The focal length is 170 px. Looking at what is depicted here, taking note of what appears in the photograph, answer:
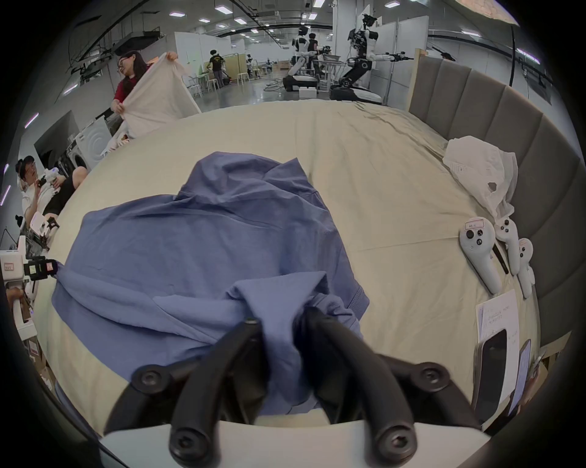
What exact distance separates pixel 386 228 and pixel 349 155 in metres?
0.182

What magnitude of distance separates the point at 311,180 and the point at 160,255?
0.252m

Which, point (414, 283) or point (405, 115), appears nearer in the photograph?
point (414, 283)

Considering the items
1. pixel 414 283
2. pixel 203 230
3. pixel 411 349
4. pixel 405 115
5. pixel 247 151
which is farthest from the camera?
pixel 405 115

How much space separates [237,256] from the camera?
188mm

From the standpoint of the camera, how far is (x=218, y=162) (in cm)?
24.7

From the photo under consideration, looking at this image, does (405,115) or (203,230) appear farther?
(405,115)

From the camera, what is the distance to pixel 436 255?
18.8cm

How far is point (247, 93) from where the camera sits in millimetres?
3030

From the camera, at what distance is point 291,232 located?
193mm

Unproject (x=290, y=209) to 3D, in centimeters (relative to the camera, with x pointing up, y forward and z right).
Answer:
(3.0, 20.7, -0.3)

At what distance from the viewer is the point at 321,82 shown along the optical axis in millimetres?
2624

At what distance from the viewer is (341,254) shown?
0.618 ft

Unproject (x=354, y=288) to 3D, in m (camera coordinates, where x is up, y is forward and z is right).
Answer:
(-0.057, 0.168, 0.064)

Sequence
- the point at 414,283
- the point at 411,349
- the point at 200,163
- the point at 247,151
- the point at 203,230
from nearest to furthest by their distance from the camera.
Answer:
the point at 411,349 < the point at 414,283 < the point at 203,230 < the point at 200,163 < the point at 247,151

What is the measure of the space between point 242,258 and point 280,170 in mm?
150

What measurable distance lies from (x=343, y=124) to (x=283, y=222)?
400 millimetres

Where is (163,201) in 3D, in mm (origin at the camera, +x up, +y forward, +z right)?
(57, 243, -225)

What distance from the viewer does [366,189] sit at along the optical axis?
25.7 centimetres

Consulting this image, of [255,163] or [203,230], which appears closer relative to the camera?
[203,230]

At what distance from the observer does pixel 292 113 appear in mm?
479

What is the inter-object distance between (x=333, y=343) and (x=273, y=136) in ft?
1.391

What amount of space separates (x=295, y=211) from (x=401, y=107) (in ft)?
9.484
